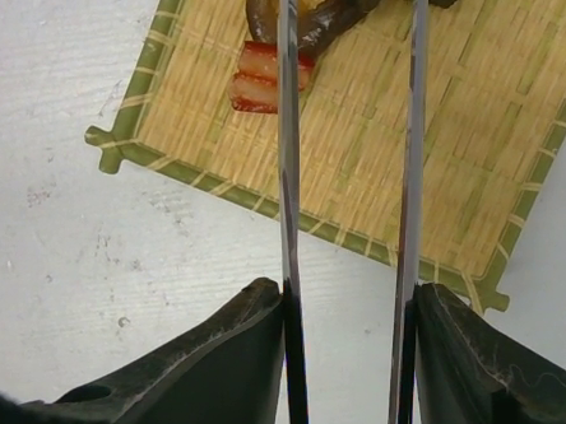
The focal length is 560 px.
1. Need to know the nearer one: pixel (312, 290) or pixel (439, 359).
pixel (439, 359)
2. What distance separates pixel (315, 196) from the camera? Answer in mm. Just the number.
291
3. Estimate depth: pixel (97, 175). Answer in mm. Just the number.
308
4. What depth does the camera see pixel (398, 99) at? Answer in mm. Just the number.
280
